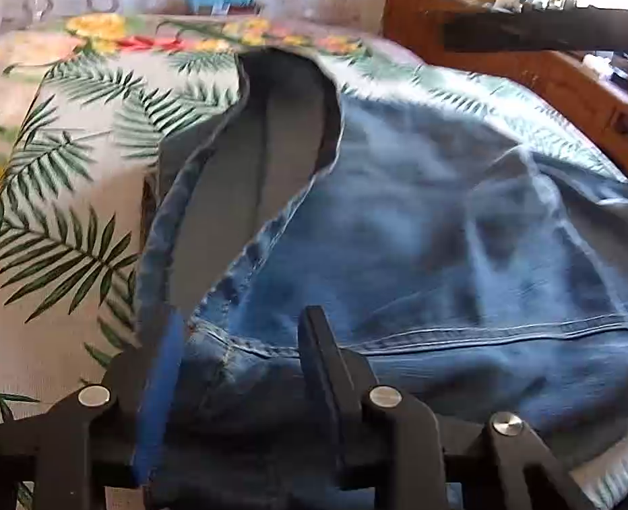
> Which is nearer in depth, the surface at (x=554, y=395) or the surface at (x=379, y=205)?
surface at (x=554, y=395)
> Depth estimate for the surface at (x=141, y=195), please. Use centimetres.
21.7
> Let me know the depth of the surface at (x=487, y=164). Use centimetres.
24.6
